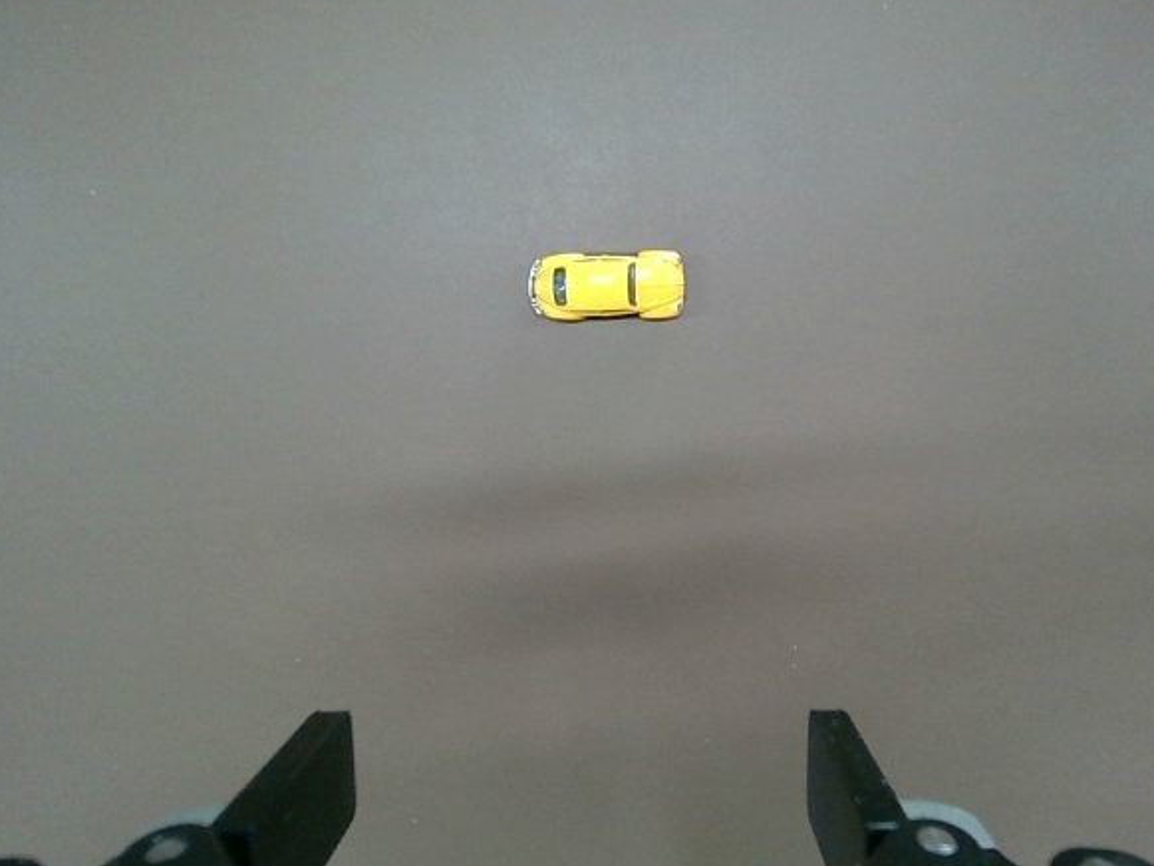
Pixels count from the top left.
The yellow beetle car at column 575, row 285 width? roughly 0.042 meters
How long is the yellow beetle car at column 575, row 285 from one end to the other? It's 0.109 meters long.
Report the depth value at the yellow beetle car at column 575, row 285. 0.530 meters from the camera.
